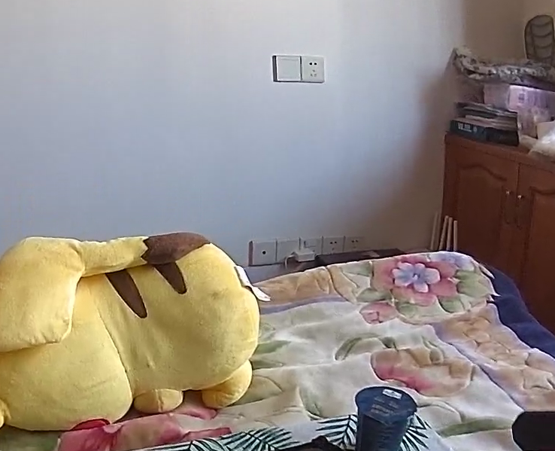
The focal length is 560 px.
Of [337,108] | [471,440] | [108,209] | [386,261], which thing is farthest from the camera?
[337,108]

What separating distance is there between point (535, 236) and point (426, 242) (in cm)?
51.5

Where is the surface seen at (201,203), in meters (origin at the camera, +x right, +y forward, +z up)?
(-0.229, 1.710, 0.068)

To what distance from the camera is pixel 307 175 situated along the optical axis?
71.41 inches

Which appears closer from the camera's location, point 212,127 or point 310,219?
point 212,127

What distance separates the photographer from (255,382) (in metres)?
0.746

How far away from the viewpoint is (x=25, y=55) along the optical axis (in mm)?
1411

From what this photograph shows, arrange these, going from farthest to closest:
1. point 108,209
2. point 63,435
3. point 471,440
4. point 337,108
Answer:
point 337,108, point 108,209, point 471,440, point 63,435

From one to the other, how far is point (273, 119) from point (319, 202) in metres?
0.317

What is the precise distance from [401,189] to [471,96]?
1.427 feet

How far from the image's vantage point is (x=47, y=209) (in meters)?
1.539

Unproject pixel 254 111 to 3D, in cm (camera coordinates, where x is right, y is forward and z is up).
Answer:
(-6.1, 170.2, 35.2)

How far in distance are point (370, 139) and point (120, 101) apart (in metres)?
0.820

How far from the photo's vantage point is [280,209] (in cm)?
181.1

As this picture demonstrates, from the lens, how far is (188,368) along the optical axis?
66.5 cm

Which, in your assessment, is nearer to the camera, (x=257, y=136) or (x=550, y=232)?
(x=550, y=232)

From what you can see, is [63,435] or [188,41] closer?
[63,435]

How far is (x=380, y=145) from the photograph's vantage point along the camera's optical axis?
1.883 m

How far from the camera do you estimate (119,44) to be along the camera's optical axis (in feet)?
4.940

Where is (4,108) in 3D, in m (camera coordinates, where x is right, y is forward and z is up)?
(-0.742, 1.422, 0.356)

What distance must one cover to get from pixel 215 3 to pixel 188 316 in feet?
3.943

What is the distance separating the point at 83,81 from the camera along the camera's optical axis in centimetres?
149.4

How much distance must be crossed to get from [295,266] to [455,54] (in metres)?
0.972
